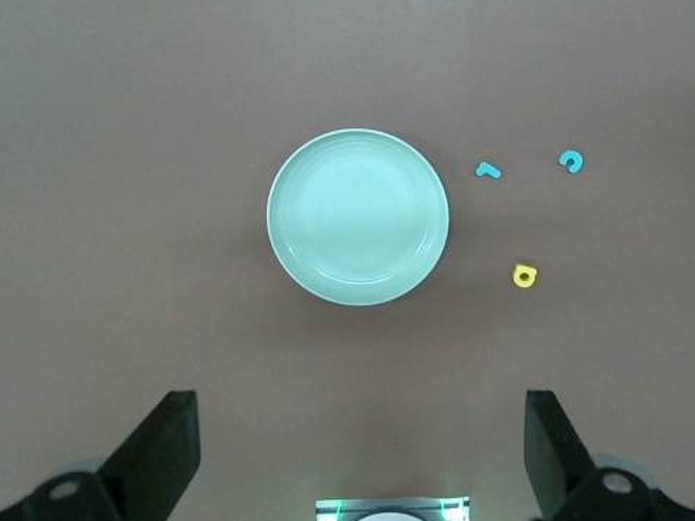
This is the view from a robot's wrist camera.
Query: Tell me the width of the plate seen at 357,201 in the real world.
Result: 19.8 centimetres
